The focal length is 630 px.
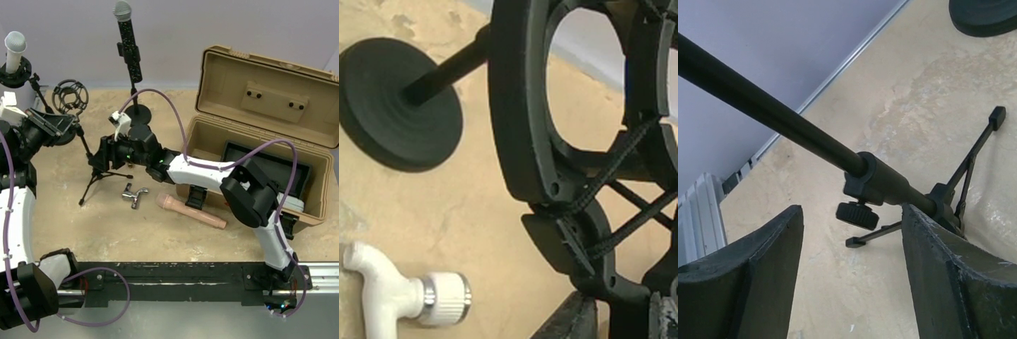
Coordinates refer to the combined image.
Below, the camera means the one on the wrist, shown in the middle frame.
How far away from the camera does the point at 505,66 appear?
11.2 centimetres

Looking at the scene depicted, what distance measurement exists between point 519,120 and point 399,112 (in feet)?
1.327

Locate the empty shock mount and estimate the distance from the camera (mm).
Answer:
(512, 67), 111 mm

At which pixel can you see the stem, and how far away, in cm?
(629, 336), 13.2 cm

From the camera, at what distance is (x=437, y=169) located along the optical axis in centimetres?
53.8

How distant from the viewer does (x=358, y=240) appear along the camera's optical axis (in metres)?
0.465

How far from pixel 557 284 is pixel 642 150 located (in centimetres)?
46.1

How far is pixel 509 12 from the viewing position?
4.45 inches

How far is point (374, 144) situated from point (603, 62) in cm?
35.3

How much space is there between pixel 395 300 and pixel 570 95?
34.6 cm

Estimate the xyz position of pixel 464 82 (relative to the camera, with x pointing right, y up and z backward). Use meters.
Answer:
(-0.035, 0.079, -0.596)

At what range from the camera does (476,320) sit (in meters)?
0.506

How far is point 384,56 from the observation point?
0.521m

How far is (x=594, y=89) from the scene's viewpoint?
741mm

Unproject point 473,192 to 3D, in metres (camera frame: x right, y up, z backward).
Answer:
(-0.026, -0.020, -0.554)

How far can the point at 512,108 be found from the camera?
0.114 metres
